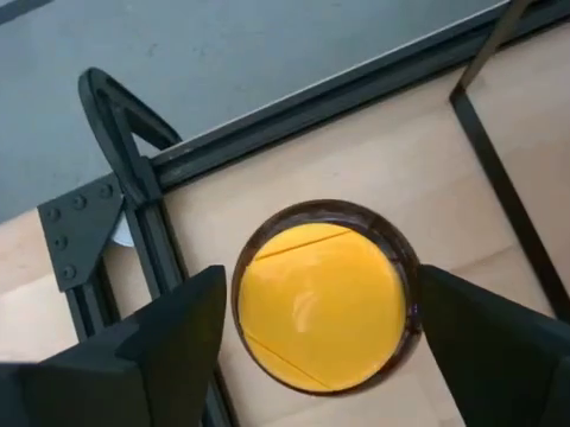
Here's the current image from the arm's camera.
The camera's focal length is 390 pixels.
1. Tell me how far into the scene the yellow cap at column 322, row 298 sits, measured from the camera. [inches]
3.9
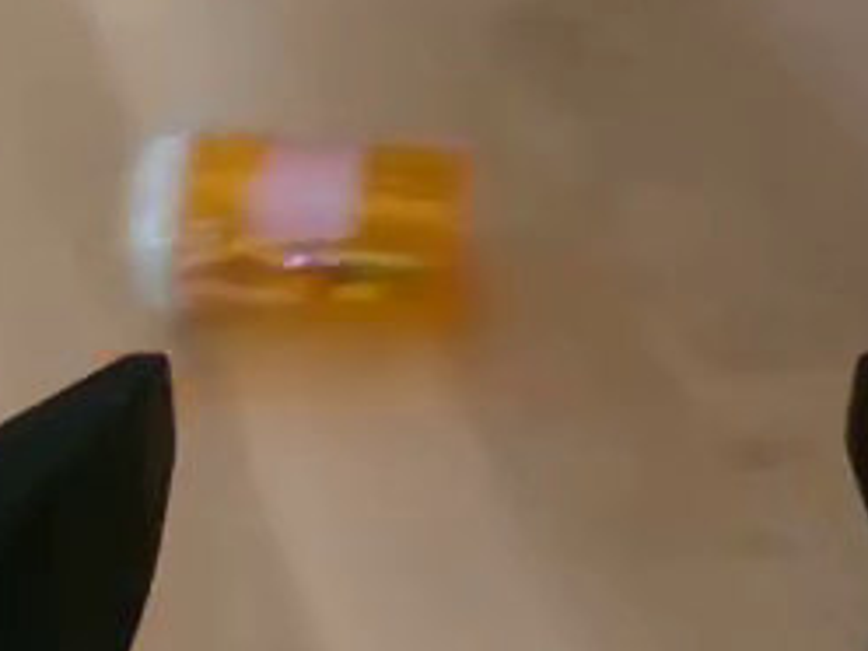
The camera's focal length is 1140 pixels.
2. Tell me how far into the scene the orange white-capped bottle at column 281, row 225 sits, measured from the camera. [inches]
9.6
